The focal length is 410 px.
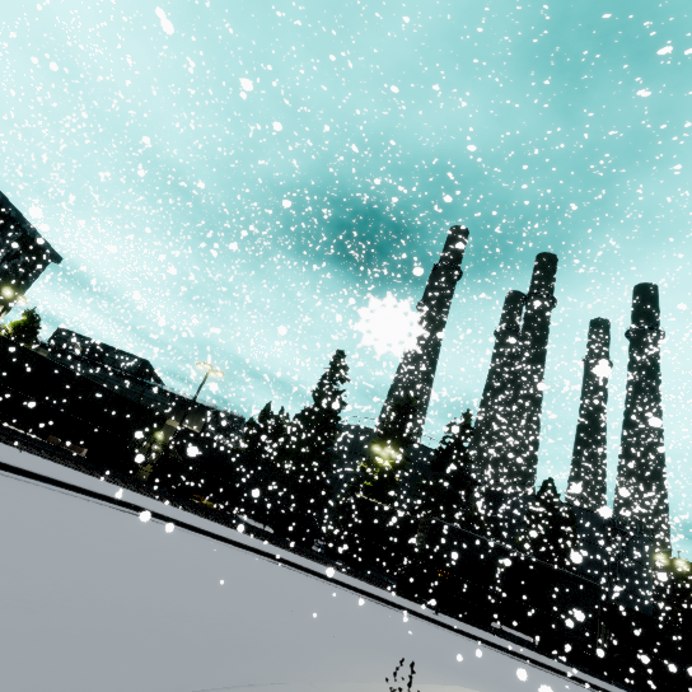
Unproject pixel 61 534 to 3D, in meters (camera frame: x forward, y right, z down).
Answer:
(7.09, -5.02, 3.32)

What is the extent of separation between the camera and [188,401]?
3723 cm

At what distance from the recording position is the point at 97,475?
20.4m

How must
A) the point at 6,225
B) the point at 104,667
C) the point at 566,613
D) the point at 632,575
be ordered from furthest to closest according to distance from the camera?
the point at 632,575
the point at 6,225
the point at 566,613
the point at 104,667

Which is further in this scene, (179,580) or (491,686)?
(491,686)

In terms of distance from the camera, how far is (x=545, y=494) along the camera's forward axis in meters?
41.0

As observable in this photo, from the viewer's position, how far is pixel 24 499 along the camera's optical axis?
8671 millimetres

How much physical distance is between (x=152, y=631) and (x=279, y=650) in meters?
2.14

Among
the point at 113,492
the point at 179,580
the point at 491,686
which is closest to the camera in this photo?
the point at 179,580

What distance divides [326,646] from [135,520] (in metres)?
7.89

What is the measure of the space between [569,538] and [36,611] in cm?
4574

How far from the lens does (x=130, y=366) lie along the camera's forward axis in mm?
41399

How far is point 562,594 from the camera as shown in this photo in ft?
87.5

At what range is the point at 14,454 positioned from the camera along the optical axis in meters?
13.4

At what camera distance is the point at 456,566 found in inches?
1046

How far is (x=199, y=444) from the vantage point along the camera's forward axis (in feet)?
91.5

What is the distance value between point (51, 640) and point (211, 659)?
1778 mm

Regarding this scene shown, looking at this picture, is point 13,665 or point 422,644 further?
point 422,644

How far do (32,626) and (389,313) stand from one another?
4906 mm

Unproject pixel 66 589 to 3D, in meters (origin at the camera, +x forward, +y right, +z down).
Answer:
(4.76, -3.29, 2.85)

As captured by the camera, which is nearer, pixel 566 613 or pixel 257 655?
pixel 257 655

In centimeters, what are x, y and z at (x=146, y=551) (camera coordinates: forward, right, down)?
(876, -430, 441)

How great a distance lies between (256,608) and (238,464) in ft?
71.7
